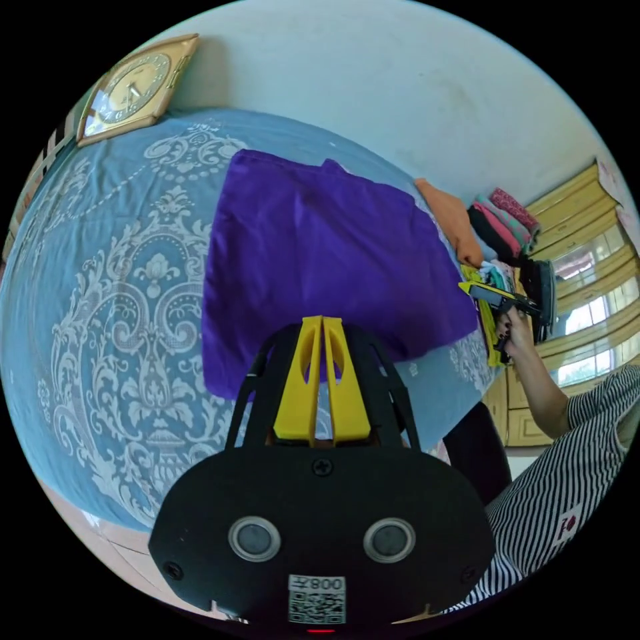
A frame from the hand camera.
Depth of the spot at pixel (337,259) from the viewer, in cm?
Measured from the camera, the spot at pixel (337,259) is 32.8 cm away.

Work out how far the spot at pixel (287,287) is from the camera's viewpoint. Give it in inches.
The z-distance from the camera to the spot at pixel (287,287) is 10.9 in.

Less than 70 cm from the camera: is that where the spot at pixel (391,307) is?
Yes.

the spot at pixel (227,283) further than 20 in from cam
No.

